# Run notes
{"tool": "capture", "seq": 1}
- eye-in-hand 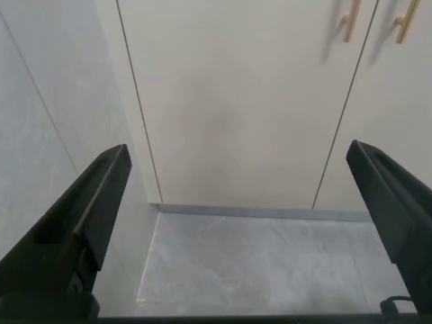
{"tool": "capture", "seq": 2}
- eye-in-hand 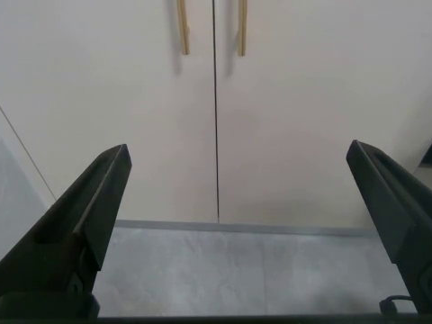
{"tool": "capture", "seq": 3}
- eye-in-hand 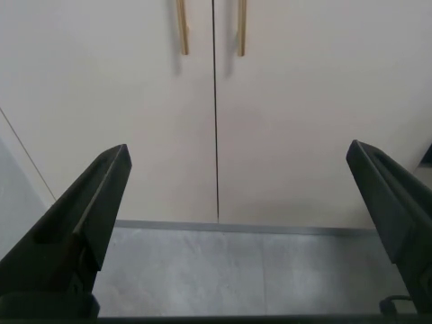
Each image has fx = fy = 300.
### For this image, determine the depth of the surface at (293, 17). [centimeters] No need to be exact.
38

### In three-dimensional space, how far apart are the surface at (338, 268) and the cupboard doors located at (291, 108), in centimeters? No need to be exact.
45

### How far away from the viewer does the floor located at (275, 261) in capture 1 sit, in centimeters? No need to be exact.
73

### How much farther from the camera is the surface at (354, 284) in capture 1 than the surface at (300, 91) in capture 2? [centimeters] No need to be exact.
24

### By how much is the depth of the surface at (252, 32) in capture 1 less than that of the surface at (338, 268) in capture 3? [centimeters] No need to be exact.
26

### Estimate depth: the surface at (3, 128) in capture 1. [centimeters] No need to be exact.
25

